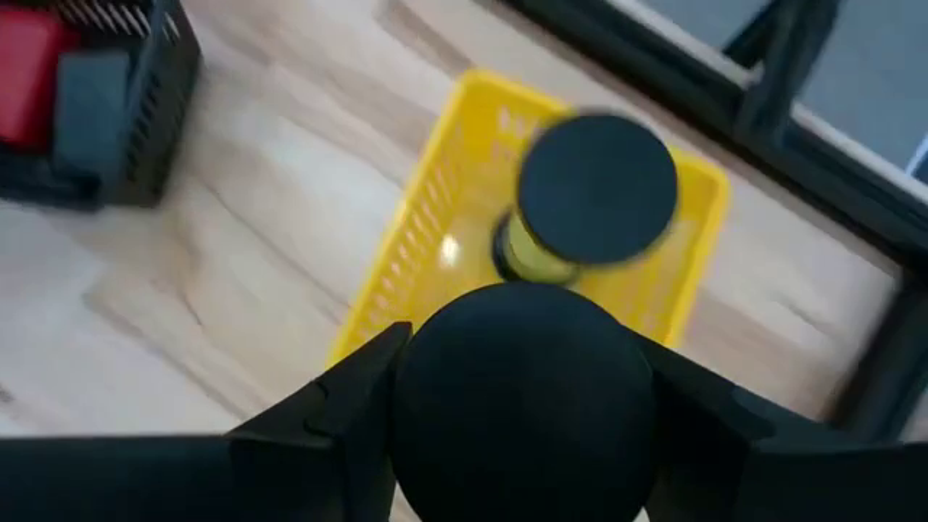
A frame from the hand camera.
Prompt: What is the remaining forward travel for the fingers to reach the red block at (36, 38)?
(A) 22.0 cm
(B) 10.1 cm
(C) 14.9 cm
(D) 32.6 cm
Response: (C) 14.9 cm

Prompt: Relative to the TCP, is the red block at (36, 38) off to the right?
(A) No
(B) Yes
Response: (A) No

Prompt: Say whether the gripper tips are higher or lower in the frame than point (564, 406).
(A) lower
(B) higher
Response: (B) higher

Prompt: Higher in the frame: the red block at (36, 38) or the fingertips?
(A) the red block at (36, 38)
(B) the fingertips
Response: (A) the red block at (36, 38)

